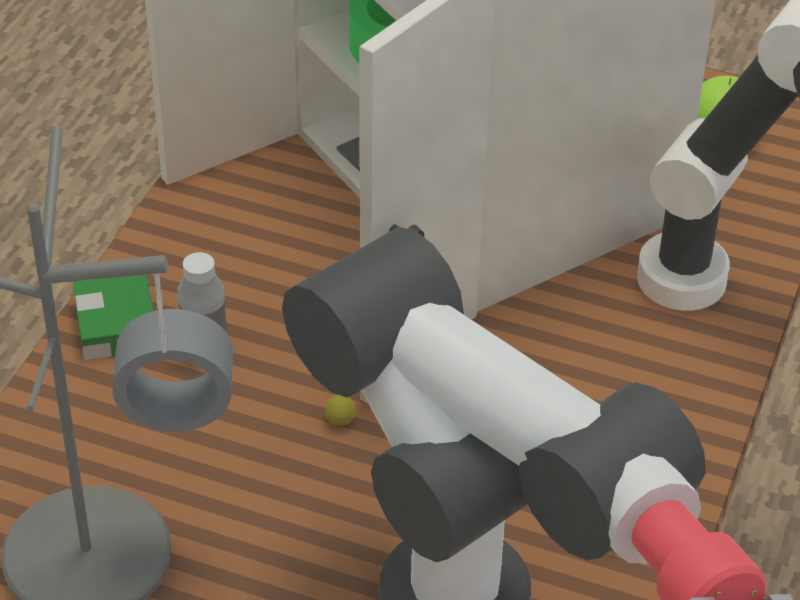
The depth of the ball at column 340, row 410 is 1.86m.
From the camera's viewpoint, the closer of point column 693, row 442 and the box at column 109, row 311 is point column 693, row 442.
Relative to the camera, point column 89, row 264 sits at a depth of 1.52m.
Relative to the camera, point column 403, row 337 sits at a depth of 1.55m.
The z-distance from the camera to point column 595, row 362 is 1.95m.
The distance of the ball at column 340, row 410 from point column 89, row 264 is about 0.42m.
